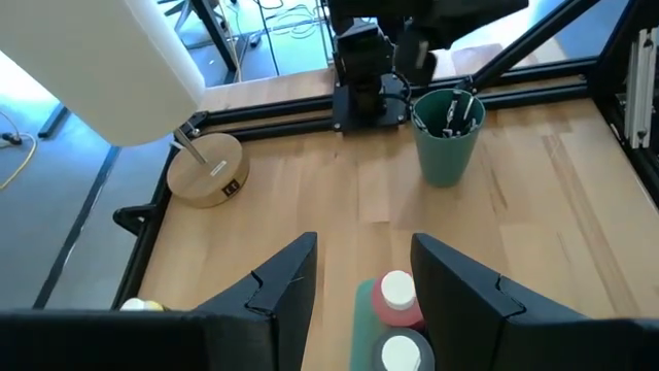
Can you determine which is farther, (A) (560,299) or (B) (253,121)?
(B) (253,121)

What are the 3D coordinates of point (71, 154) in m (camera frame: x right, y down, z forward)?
(-1.686, -0.225, 2.129)

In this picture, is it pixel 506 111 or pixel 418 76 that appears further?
pixel 506 111

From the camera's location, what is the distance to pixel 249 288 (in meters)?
0.068

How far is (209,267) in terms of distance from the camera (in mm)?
498

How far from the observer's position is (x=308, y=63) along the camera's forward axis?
2085 millimetres

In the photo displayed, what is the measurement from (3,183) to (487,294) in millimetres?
2939

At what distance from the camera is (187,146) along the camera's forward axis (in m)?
0.531

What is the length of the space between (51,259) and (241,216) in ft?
5.713

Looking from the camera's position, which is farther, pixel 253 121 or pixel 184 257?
pixel 253 121

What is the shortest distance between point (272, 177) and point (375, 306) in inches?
13.27

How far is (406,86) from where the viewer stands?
0.564 meters

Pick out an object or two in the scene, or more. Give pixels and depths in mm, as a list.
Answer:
- pink-capped bottle (396,294): 260 mm

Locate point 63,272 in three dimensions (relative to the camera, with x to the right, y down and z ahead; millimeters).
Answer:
(-1319, 410, 1615)

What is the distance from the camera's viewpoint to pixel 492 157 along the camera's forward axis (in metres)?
0.498

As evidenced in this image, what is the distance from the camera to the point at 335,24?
41.6 centimetres

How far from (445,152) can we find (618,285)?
24.4 cm

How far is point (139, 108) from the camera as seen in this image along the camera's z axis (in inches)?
15.33
